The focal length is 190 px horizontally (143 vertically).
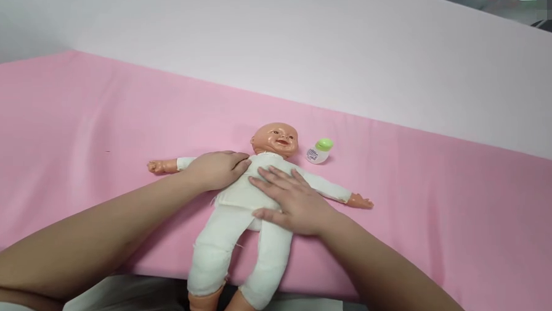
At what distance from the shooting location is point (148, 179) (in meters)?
0.39

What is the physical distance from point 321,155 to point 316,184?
0.374ft

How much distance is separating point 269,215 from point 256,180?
8.9 centimetres

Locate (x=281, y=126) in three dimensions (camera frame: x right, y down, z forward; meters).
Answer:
(0.013, -0.092, 0.460)

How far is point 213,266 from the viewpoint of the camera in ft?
0.84

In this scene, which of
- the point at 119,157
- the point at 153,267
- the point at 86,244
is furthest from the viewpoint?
the point at 119,157

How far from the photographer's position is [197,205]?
381 mm

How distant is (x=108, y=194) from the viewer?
352 millimetres

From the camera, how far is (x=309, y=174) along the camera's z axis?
1.554 ft

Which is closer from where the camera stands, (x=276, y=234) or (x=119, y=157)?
(x=276, y=234)

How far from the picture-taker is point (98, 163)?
399 millimetres

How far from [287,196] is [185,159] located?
0.24 metres

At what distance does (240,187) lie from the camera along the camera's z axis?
14.47 inches

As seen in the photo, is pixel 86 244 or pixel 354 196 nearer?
pixel 86 244

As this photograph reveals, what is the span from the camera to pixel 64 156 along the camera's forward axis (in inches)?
15.61

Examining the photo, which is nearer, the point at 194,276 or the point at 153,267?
the point at 194,276

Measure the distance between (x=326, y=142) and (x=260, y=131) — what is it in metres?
0.17

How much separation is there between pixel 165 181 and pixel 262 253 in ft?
0.70

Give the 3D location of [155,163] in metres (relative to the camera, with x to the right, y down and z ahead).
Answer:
(-0.250, 0.023, 0.398)

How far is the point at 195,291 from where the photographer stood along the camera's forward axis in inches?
9.70

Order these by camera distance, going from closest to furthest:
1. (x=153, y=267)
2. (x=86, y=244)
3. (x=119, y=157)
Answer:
(x=86, y=244)
(x=153, y=267)
(x=119, y=157)

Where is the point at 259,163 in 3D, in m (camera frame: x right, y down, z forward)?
(-0.035, 0.022, 0.418)

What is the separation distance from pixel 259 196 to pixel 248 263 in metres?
0.14
